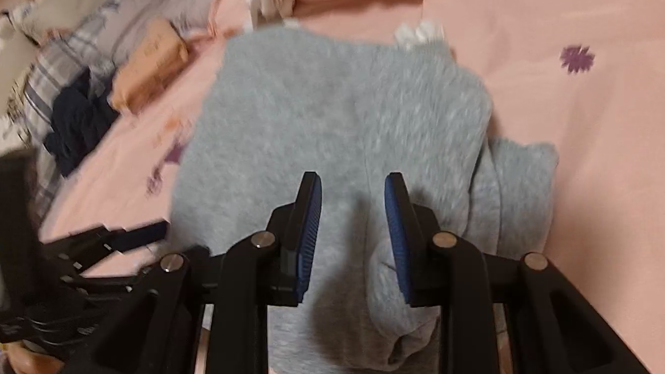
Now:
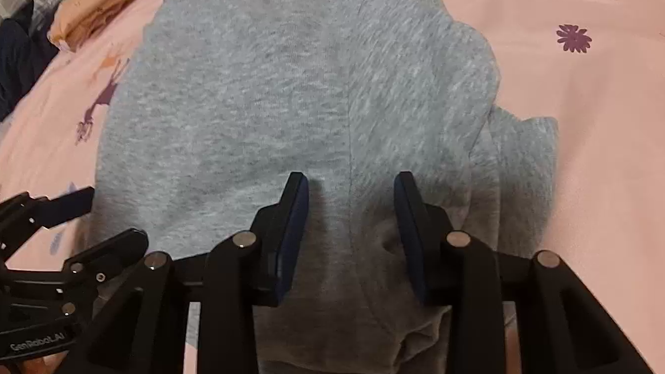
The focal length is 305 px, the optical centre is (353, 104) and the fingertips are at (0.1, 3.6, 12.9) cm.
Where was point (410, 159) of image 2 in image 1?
[419, 184]
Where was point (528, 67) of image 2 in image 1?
[532, 97]
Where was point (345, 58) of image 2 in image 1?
[360, 108]
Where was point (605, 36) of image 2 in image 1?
[609, 48]
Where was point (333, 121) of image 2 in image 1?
[352, 159]
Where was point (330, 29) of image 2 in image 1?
[348, 86]
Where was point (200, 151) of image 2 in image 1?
[252, 192]
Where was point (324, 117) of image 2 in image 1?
[344, 157]
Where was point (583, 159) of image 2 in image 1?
[587, 176]
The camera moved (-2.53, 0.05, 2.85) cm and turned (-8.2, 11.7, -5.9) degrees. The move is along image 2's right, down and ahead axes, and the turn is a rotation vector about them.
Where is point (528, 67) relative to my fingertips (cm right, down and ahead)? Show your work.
In image 1: (532, 97)
Lens distortion: significant, but it mostly cancels in the depth
With the camera's turn undone = (532, 97) rotated by (8.2, -11.7, 5.9) degrees = (459, 69)
Shift in x = 459 - 528 = -69 px
Pixels from centre = 459 - 353 = 106 px
Depth = (focal length · move right - pixels from centre · move ahead) / shift = (305 · (-2.53) - 106 · 2.85) / (-69) = (-771.65 - 302.1) / (-69) = -1073.75 / (-69) = 15.6 cm
Right of the camera ≈ 10.2 cm
Down from the camera ≈ -2.1 cm
From the fingertips = (right, down, depth) - fingertips = (10.2, -2.1, 15.6) - (0.1, 3.6, 12.9) = (10.1, -5.7, 2.7) cm
Between the fingers? no
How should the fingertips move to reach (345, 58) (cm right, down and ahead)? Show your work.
In image 1: (360, 108)
Lens distortion: small
With the camera's turn undone = (360, 108) rotated by (8.2, -11.7, 5.9) degrees = (299, 61)
Shift in x = 299 - 345 = -46 px
Pixels from centre = 299 - 353 = -54 px
Depth = (focal length · move right - pixels from centre · move ahead) / shift = (305 · (-2.53) - (-54) · 2.85) / (-46) = (-771.65 - (-153.9)) / (-46) = -617.75 / (-46) = 13.4 cm
Right of the camera = (x - centre x) · depth / focal length = (345 - 353) · 13.4 / 305 = -0.4 cm
Down from the camera = (y - centre y) · depth / focal length = (58 - 104) · 13.4 / 305 = -2.0 cm
From the fingertips = (right, down, depth) - fingertips = (-0.4, -2.0, 13.4) - (0.1, 3.6, 12.9) = (-0.5, -5.6, 0.5) cm
Between the fingers? no
